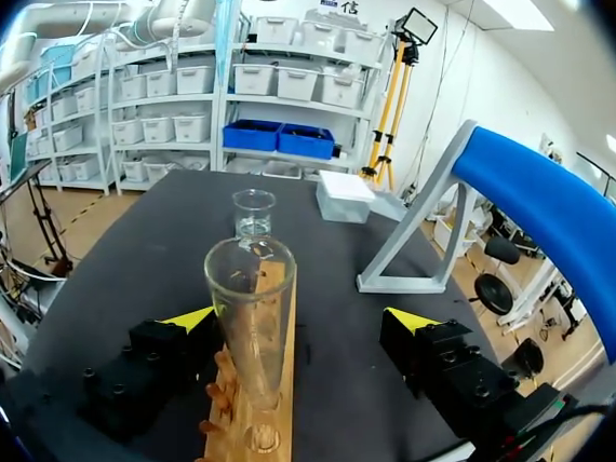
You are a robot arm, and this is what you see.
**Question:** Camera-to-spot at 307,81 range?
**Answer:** About 1.32 m.

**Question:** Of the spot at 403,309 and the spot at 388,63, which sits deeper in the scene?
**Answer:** The spot at 388,63.

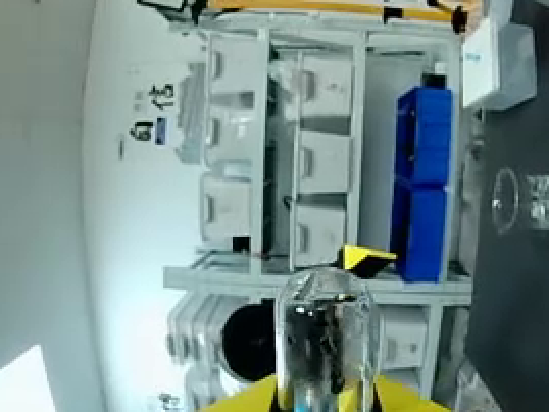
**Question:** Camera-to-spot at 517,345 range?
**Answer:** About 0.49 m.

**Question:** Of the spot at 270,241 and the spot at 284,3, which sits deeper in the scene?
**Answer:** The spot at 270,241.

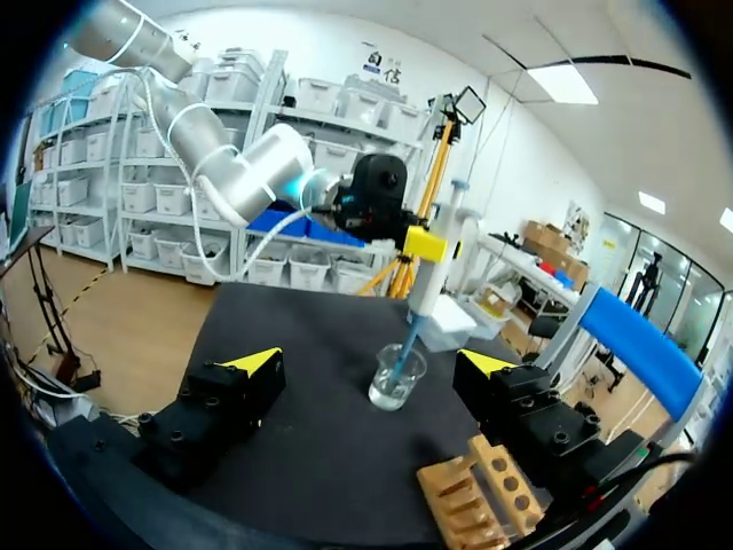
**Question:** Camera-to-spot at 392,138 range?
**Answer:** About 1.49 m.

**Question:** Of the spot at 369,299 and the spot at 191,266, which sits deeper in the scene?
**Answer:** The spot at 191,266.

